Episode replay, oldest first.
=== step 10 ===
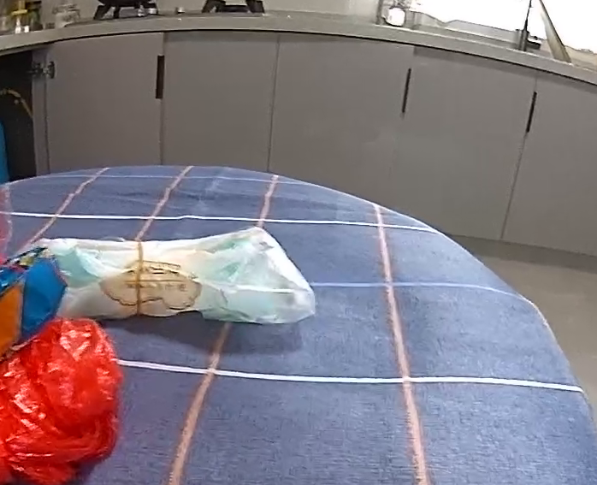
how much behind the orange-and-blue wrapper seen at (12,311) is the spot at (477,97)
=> 1494 mm.
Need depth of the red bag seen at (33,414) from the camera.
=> 161 mm.
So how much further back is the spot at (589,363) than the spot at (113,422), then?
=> 1114 mm.
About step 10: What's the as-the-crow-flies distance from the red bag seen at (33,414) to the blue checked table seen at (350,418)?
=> 124 mm.
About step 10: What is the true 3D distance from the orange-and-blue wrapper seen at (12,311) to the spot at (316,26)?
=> 1625 mm.
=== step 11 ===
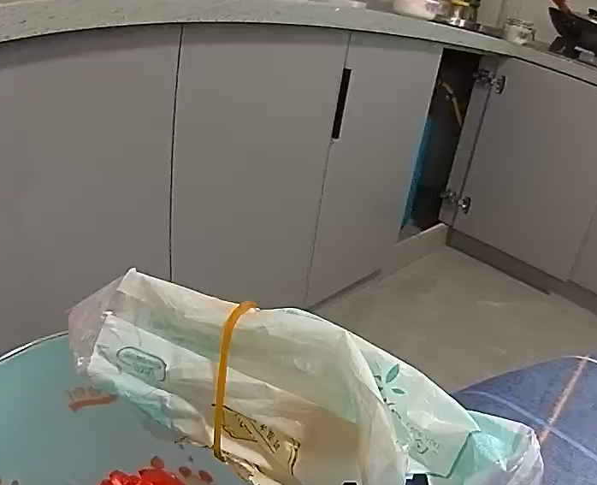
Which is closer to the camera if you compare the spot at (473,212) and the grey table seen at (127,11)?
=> The grey table seen at (127,11).
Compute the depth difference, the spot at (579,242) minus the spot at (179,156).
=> 759 mm.
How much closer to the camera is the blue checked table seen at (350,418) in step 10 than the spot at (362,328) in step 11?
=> 1159 mm.
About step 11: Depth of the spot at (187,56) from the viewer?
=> 729 mm.
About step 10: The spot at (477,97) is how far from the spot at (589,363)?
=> 933 mm.
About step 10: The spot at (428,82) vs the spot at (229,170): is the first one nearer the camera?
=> Nope.
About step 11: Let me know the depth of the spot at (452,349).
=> 1325 mm.
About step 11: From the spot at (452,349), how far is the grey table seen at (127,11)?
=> 1115 mm.
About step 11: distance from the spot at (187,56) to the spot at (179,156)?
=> 156 mm.
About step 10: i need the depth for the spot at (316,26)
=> 1619 mm.
